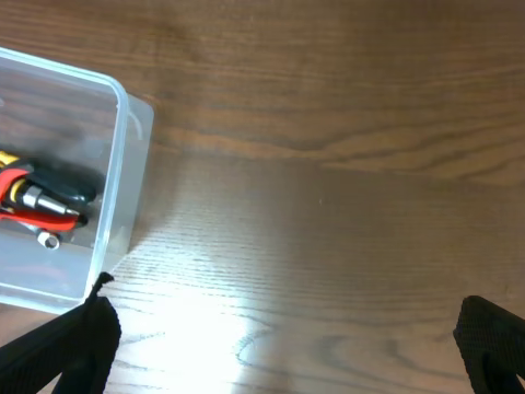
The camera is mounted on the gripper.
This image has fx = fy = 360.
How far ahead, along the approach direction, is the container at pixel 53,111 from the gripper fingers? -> Around 27.5 centimetres to go.
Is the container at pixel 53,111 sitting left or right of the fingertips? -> Easy: left.
